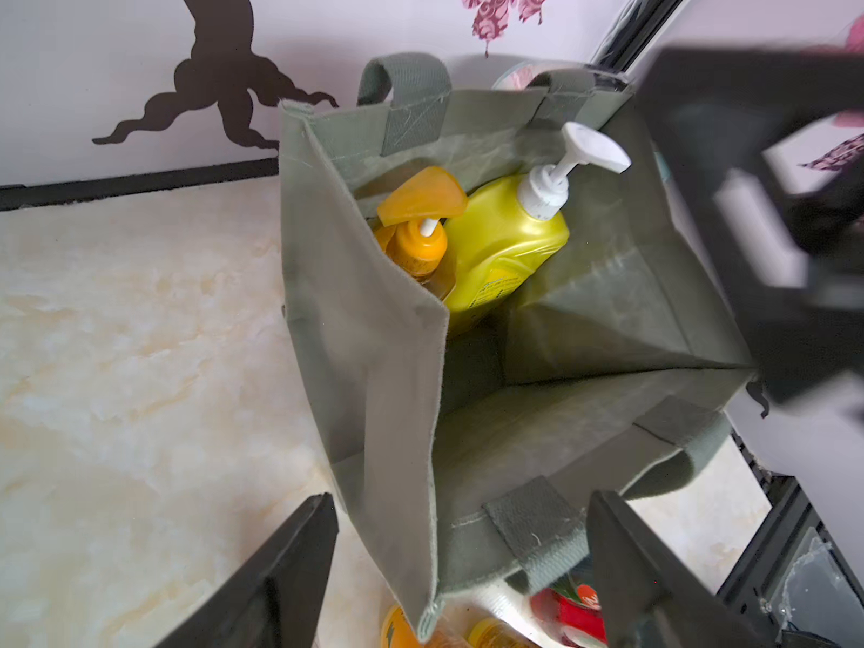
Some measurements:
**Straight-line distance, gripper fingertips to the big yellow bottle at (510,230)? Measure in centimeters.**
Distance is 22.4 cm.

**How far vertically does the white pump at (542,194) sit from the gripper's forward line, in the gripper's own frame? Measure in centimeters.**
Around 3.9 cm up, I think.

**Is the white pump at (542,194) left or right of the gripper, and by how much? Measure in centimeters.**
Estimate: 6.2 cm right.

**how far till the fingertips are even with the white pump at (542,194)
Measure in centimeters.**
21.4 cm ahead.

